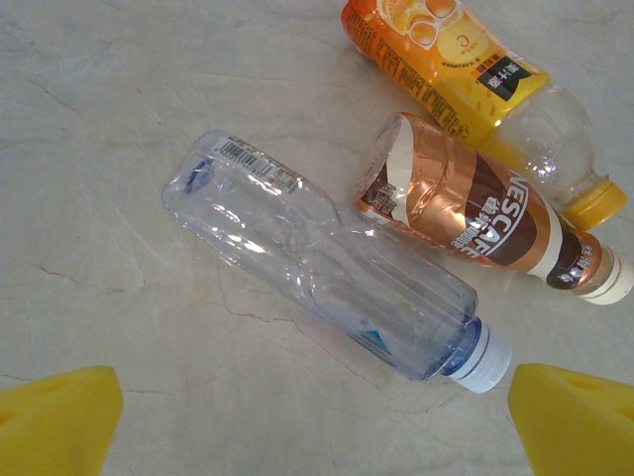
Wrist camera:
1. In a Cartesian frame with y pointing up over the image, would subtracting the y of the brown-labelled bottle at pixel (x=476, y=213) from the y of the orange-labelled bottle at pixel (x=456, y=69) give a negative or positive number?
Positive.
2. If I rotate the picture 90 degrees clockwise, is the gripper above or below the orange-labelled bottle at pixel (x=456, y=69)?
Above.
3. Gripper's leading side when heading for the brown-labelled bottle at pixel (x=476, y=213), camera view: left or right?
Right.
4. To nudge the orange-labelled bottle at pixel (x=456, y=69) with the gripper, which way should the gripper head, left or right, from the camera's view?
Right.
